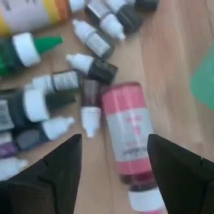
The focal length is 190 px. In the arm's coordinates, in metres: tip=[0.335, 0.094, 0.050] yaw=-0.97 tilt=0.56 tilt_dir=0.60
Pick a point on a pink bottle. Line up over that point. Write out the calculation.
Pink bottle: at (127, 133)
Going straight down, the gripper lands at: (110, 142)
Gap right in the picture ≈ 0.013 m
Gap up in the picture ≈ 0.006 m
Picture right, in the arm's axes = (cos(yaw), sin(yaw)) = (cos(-0.97), sin(-0.97)) = (0.565, -0.825)
Picture up, in the arm's axes = (-sin(yaw), cos(yaw)) = (0.825, 0.565)
Move = gap right × picture right + gap up × picture up = 0.013 × (0.565, -0.825) + 0.006 × (0.825, 0.565) = (0.012, -0.007) m
Goal = tip + move = (0.335, 0.094) + (0.012, -0.007) = (0.347, 0.087) m
Distance to move = √(0.012² + (-0.007)²) = 0.014 m
Lined up before moving (within 0.02 m)? 0.014 < 0.02, so yes
